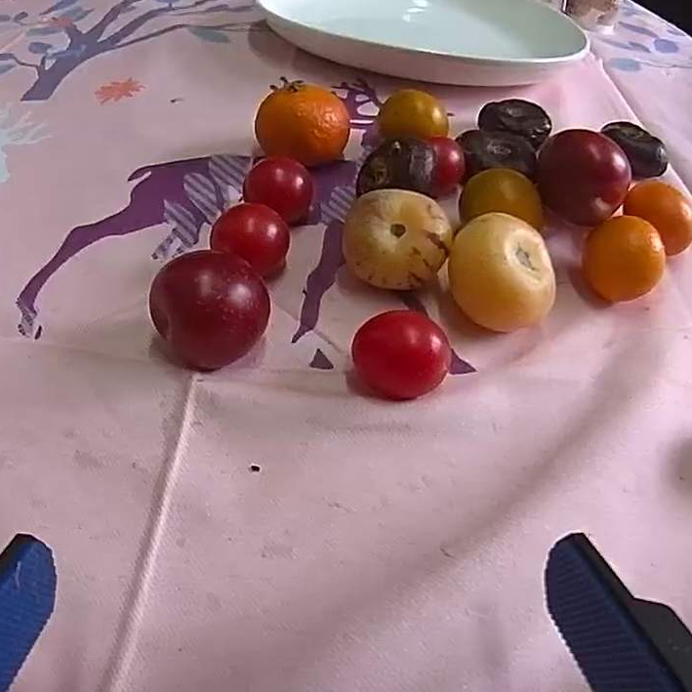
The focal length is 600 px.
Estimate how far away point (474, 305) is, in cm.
20.3
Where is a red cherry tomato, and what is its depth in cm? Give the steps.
Location: (402, 354)
Endpoints: (356, 369), (447, 339)
Apparent size = sqrt((447 - 356)**2 + (369 - 339)**2) = 96 px
Real size ~ 3.0 cm
Distance from the camera = focal length * real size / apparent size = 600 * 3.0 / 96 = 18.8 cm
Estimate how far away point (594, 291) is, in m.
0.23
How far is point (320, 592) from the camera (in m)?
0.15
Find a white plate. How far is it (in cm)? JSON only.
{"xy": [386, 20], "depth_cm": 42.6}
